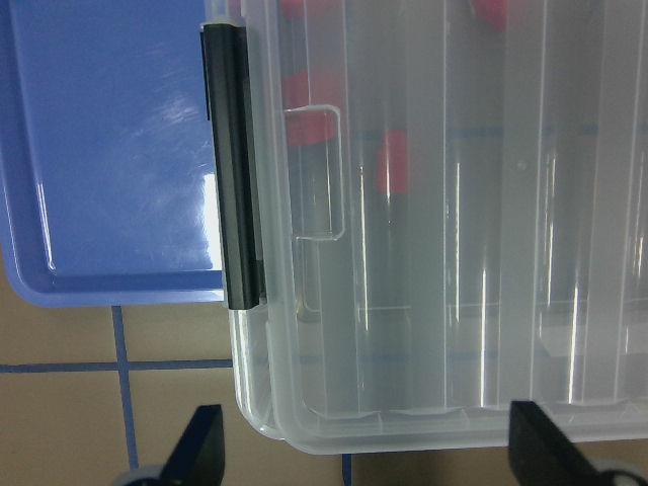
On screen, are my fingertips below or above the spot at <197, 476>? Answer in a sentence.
The fingertips appear above the spot at <197, 476> in the frame.
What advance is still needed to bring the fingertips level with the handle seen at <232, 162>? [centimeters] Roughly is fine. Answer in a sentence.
The forward distance from the fingertips along the approach axis to the handle seen at <232, 162> is 14 centimeters.
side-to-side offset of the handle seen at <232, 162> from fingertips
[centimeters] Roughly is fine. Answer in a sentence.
To be in line with the handle seen at <232, 162>, the fingertips should slide 7 centimeters to the left.
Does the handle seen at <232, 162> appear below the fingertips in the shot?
No.
